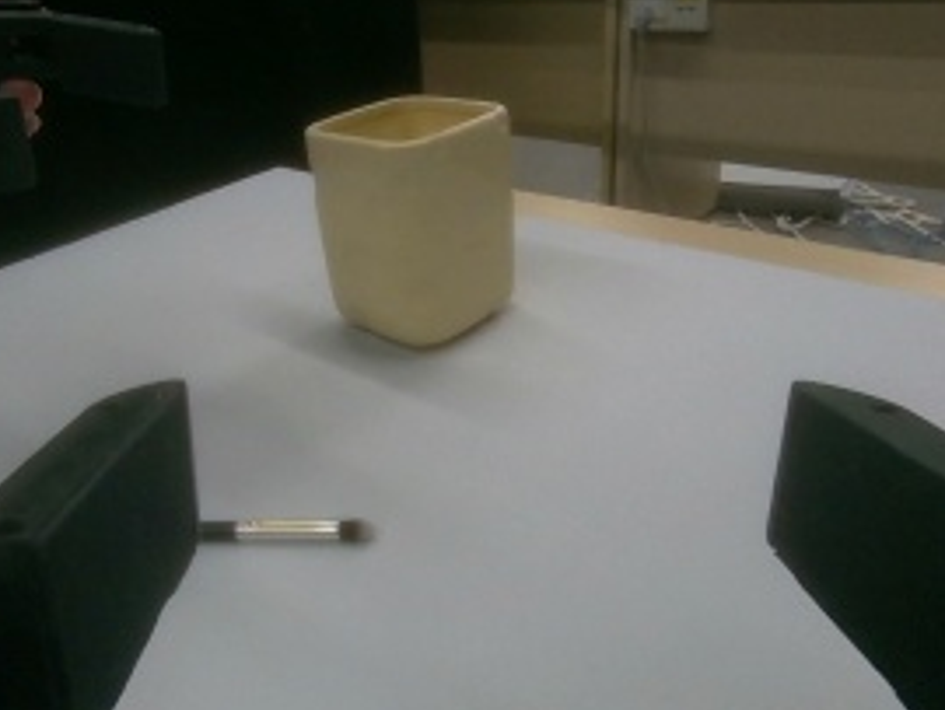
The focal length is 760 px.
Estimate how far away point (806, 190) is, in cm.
193.7
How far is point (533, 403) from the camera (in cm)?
35.0
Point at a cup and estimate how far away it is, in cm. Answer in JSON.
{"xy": [414, 215], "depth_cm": 35.6}
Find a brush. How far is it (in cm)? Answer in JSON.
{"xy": [285, 529], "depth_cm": 29.4}
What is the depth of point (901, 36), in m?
1.361
